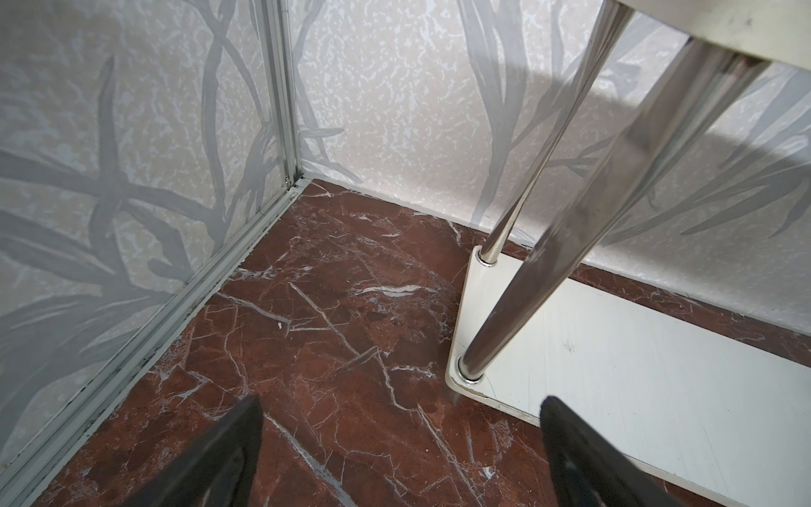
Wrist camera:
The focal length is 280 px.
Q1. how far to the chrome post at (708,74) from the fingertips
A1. I estimate 14.6 cm.

